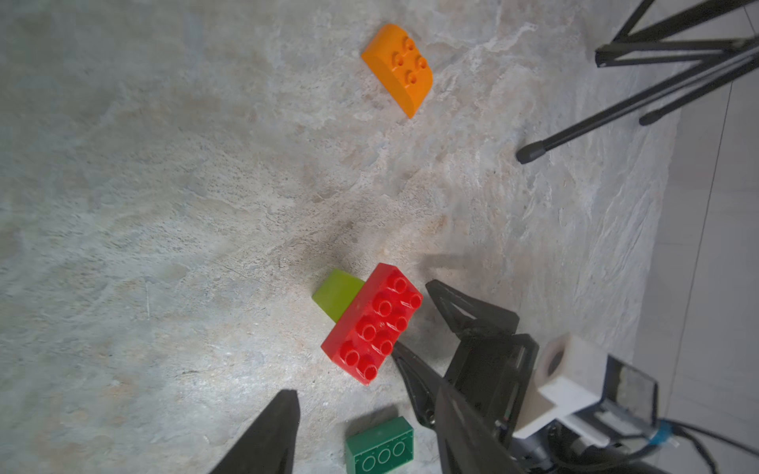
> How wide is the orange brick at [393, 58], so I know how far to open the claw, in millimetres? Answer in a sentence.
A grasp on the orange brick at [393, 58] requires a jaw opening of about 36 millimetres.
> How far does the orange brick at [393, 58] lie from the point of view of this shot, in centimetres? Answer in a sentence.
The orange brick at [393, 58] is at a depth of 20.1 centimetres.
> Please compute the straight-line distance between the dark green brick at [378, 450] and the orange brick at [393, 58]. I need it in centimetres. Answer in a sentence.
The distance of the dark green brick at [378, 450] from the orange brick at [393, 58] is about 30.7 centimetres.
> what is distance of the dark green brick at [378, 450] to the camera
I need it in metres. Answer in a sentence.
The dark green brick at [378, 450] sits 0.237 metres from the camera.
